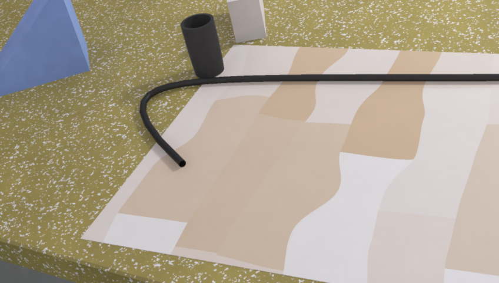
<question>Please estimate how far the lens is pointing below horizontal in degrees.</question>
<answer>35 degrees</answer>
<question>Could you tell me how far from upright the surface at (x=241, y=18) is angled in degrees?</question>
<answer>0 degrees</answer>
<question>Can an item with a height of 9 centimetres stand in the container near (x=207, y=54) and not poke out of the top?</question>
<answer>no</answer>
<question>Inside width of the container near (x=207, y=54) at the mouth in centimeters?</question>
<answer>3 centimetres</answer>
